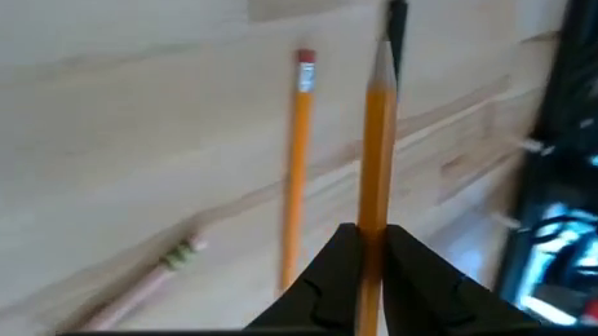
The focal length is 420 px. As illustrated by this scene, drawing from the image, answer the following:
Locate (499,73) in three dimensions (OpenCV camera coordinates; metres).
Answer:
(0.170, -0.081, 0.343)

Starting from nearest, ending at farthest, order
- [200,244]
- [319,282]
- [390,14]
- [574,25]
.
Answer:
[319,282] < [200,244] < [390,14] < [574,25]

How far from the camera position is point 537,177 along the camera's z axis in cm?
45.8

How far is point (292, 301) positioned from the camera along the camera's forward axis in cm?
6.6

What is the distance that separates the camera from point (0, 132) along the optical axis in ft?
0.47

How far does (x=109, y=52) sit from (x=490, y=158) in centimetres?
35.4

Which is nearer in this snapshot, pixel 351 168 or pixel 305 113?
pixel 305 113

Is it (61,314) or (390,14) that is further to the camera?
(390,14)

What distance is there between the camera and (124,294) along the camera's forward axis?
0.19 metres

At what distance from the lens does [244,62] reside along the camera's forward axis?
0.616 ft

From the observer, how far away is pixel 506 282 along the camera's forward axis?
22.02 inches

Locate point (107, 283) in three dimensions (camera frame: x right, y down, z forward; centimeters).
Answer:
(-8.2, 5.0, 18.7)

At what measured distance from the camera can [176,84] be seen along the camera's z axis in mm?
172

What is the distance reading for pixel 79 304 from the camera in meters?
0.18

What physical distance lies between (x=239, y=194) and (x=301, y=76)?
2.63 inches

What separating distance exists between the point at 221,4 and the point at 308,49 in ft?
0.17
